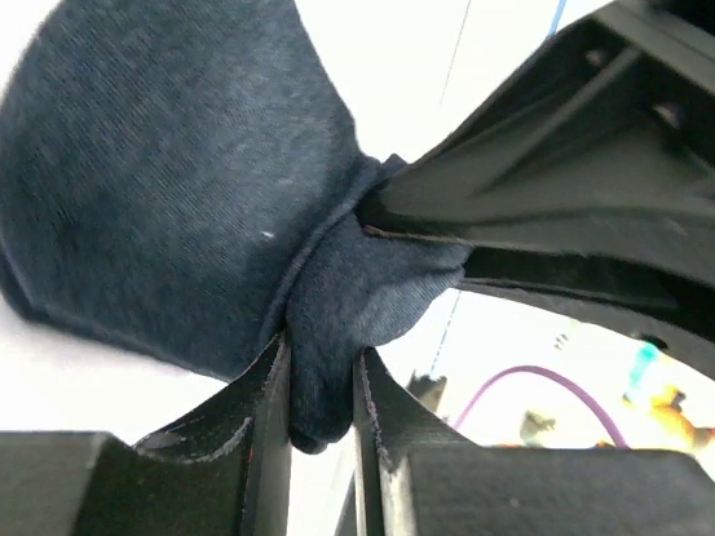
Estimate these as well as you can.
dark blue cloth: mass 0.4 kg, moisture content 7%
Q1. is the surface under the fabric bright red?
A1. no, it's white.

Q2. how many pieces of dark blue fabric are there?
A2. there's one piece of dark blue fabric.

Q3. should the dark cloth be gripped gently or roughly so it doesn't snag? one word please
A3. gently

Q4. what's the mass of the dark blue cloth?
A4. the dark blue cloth has a mass of 0.4 kg.

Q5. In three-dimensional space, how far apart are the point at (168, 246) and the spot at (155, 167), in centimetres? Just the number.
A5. 1.8

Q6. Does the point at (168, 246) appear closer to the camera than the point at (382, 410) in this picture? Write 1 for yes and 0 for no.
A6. 0

